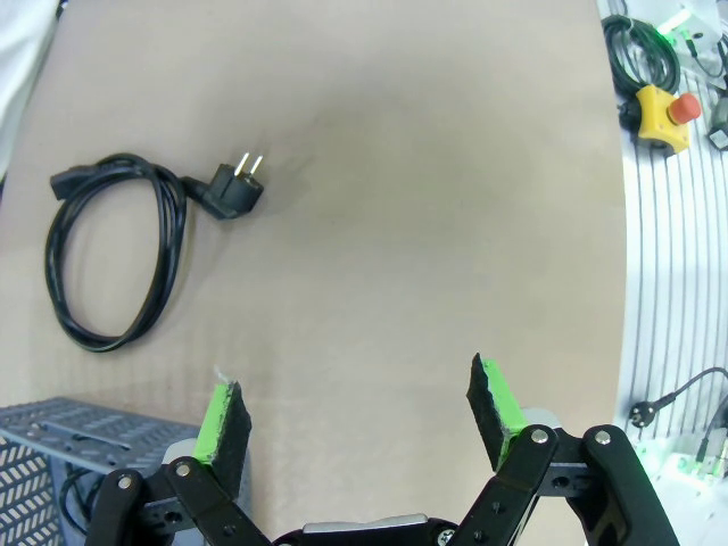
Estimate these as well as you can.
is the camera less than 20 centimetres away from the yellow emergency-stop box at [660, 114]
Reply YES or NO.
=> NO.
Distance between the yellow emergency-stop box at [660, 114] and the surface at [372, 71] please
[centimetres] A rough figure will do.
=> Around 40 centimetres.
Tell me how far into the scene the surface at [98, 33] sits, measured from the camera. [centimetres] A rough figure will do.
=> Around 32 centimetres.
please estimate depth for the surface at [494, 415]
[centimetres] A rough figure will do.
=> The depth is 11 centimetres.
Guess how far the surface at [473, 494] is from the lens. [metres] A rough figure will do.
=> 0.29 metres.
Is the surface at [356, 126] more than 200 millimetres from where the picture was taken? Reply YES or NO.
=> YES.
